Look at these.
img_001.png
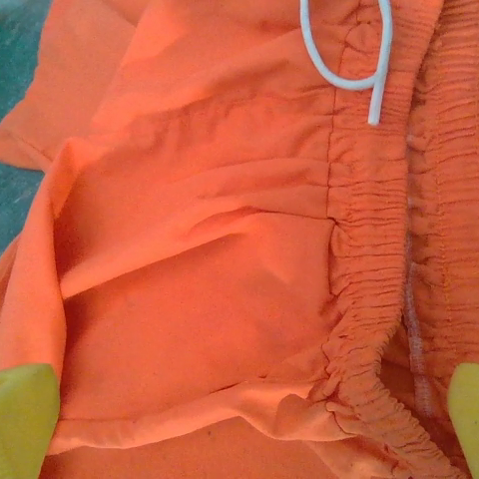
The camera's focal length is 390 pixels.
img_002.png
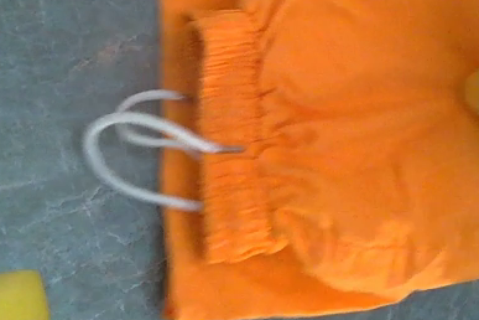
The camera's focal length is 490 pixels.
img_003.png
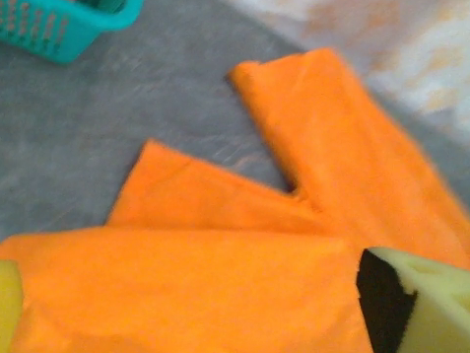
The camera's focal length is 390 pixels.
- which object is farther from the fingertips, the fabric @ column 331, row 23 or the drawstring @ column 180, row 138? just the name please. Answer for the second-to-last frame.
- The fabric.
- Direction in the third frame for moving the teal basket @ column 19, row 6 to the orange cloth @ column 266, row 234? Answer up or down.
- Down.
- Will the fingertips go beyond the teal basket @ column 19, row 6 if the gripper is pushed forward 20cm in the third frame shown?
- No.
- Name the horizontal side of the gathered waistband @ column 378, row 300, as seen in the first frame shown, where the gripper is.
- Left.
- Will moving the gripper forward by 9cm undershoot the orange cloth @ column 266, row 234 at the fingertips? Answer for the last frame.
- Yes.
